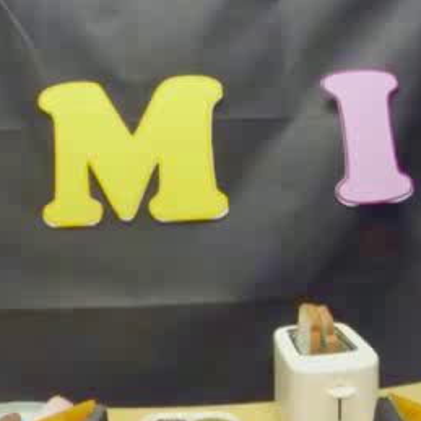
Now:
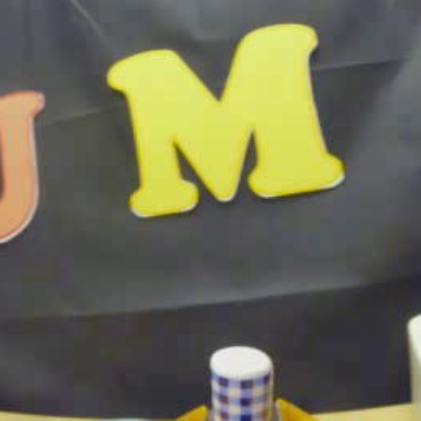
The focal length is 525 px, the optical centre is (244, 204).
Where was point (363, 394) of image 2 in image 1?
[233, 391]
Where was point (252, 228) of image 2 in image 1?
[146, 246]
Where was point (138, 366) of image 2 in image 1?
[34, 358]
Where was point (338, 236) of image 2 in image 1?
[219, 259]
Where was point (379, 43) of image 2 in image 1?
[274, 101]
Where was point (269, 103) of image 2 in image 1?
[174, 141]
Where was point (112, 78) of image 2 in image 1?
[42, 101]
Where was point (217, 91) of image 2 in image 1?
[131, 125]
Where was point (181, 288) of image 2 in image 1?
[78, 292]
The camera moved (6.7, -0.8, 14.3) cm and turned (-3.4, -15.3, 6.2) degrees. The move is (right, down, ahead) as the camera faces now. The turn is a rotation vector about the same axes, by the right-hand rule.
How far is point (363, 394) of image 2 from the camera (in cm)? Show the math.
In image 1: (233, 391)
Lens distortion: too large to triangulate
Depth ≈ 79.5 cm
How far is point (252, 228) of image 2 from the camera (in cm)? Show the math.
In image 1: (146, 246)
Lens distortion: too large to triangulate
Depth ≈ 82.0 cm
